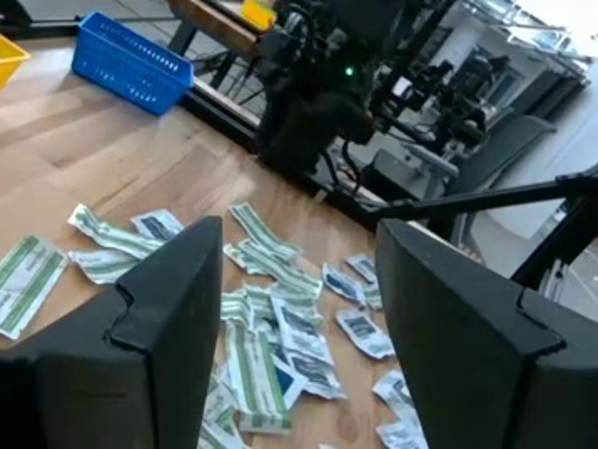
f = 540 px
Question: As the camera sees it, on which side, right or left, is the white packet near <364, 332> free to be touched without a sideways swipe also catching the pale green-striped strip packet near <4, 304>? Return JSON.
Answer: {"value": "right"}

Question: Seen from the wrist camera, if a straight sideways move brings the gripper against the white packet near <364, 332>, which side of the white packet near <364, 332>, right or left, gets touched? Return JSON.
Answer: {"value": "left"}

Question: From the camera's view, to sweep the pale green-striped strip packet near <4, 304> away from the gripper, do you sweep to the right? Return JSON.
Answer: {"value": "no"}

